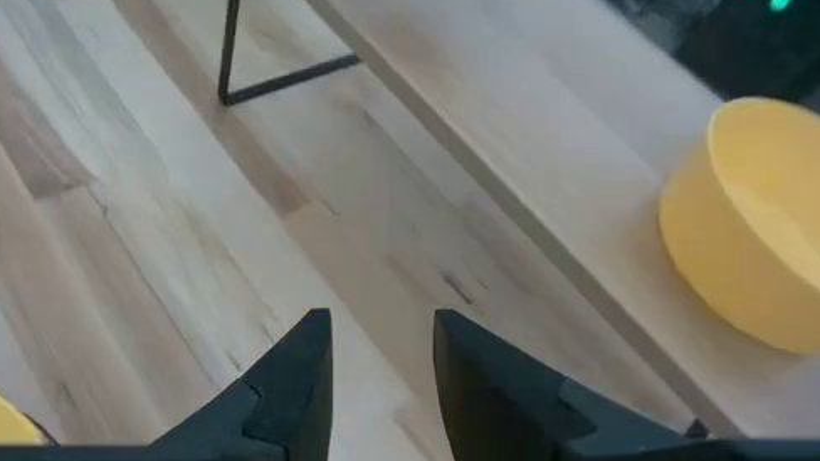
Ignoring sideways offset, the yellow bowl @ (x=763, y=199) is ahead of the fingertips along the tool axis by 6 inches.
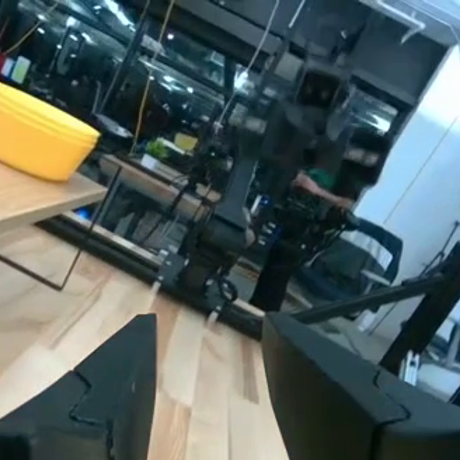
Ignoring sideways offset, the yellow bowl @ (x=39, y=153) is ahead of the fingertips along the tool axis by 13 inches.
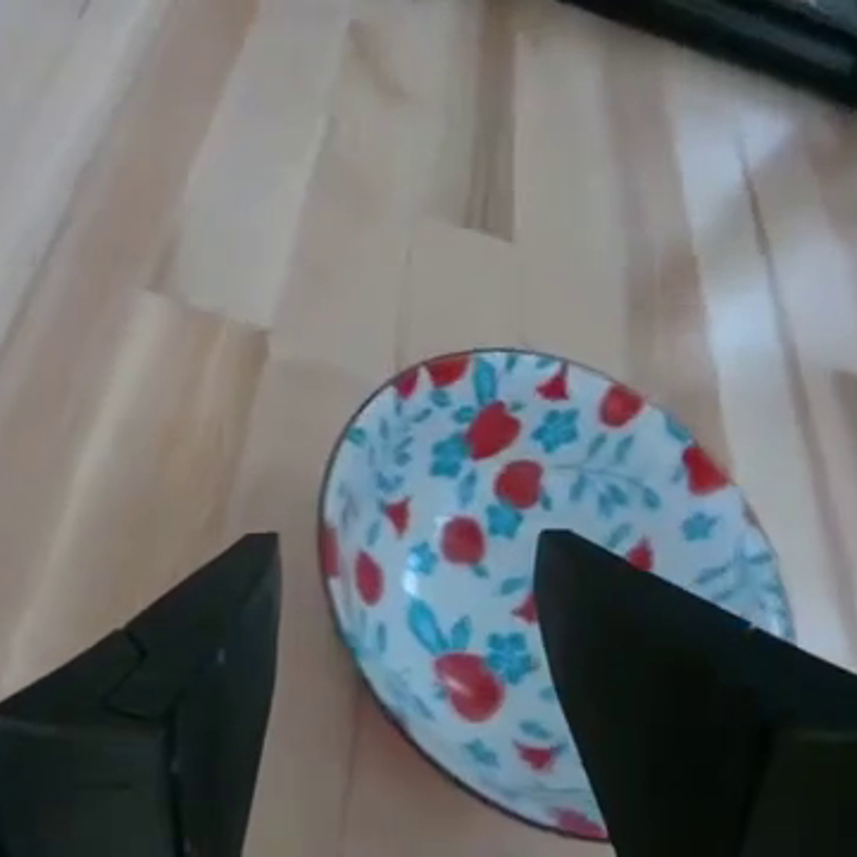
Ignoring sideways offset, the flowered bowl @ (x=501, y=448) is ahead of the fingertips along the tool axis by 4 inches.
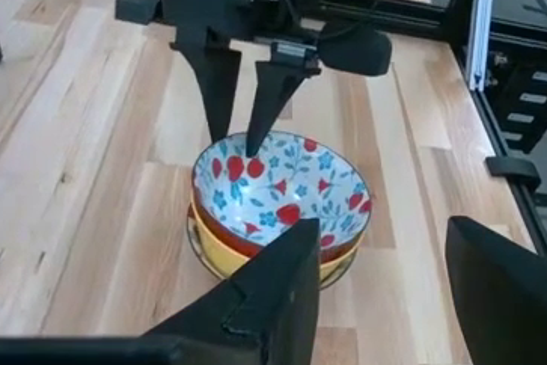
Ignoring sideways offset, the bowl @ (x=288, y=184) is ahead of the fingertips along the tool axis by 10 inches.
